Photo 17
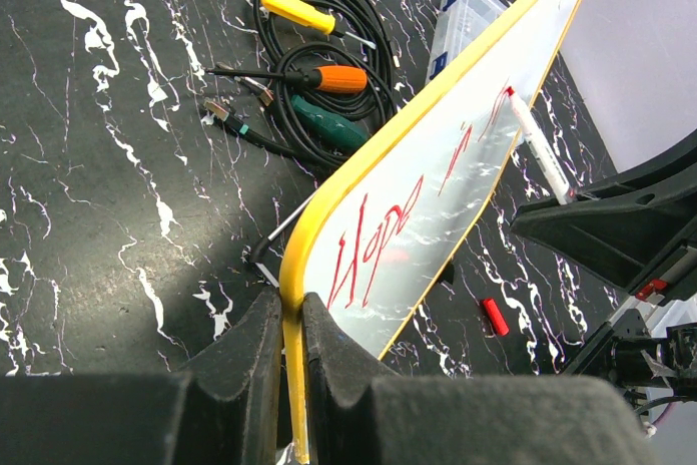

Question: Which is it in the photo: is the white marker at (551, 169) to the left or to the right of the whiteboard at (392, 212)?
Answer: Right

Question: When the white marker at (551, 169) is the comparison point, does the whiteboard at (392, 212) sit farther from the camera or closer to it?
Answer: Closer

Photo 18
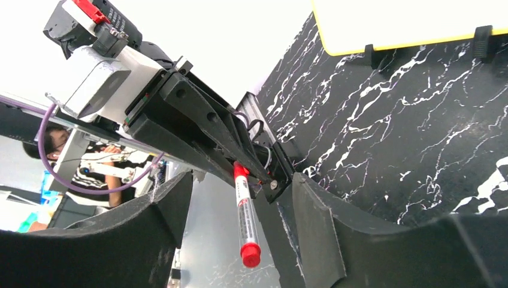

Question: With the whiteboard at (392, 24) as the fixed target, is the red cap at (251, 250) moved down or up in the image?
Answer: Up

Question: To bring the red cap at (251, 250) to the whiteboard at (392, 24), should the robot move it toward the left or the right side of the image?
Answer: Right

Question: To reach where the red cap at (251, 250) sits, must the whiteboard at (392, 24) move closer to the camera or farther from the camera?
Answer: Closer

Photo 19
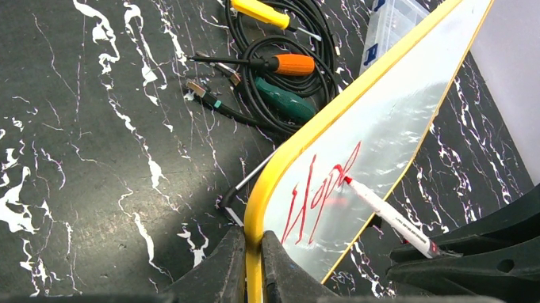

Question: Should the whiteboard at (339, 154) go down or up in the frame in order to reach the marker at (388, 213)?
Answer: Down

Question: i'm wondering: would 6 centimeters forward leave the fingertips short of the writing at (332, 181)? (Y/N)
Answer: N

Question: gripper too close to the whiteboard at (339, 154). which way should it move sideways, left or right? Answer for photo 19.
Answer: Left

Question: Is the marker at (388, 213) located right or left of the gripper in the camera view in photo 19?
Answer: Right

